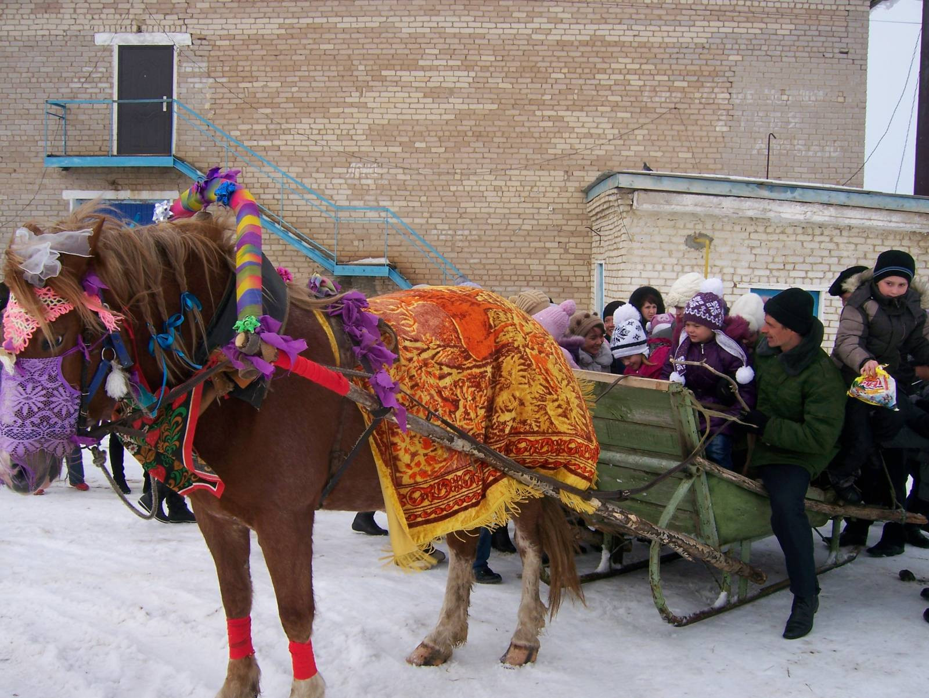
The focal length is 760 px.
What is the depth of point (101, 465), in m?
2.656
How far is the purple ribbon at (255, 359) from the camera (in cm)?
230.7
